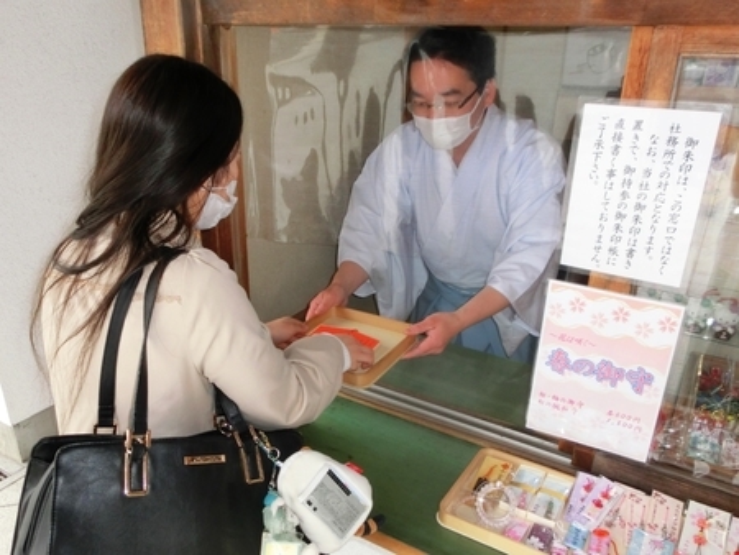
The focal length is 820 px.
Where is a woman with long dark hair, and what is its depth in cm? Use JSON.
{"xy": [196, 288], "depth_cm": 143.3}
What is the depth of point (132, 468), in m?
1.397
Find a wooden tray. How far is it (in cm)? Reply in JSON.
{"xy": [375, 330], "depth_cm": 210.8}
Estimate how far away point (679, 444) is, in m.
1.673
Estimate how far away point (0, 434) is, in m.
2.252
